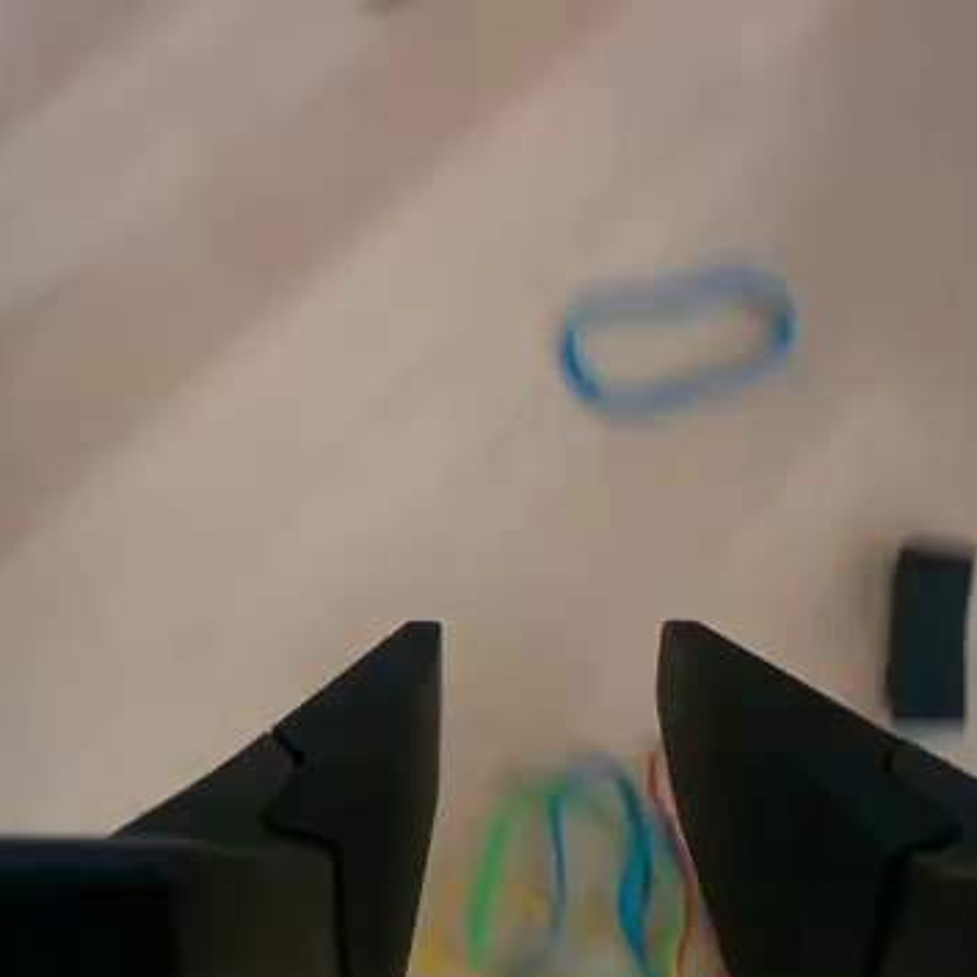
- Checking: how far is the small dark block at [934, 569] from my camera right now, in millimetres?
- ~250 mm.
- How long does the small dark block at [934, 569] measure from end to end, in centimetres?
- ~5.0 cm.
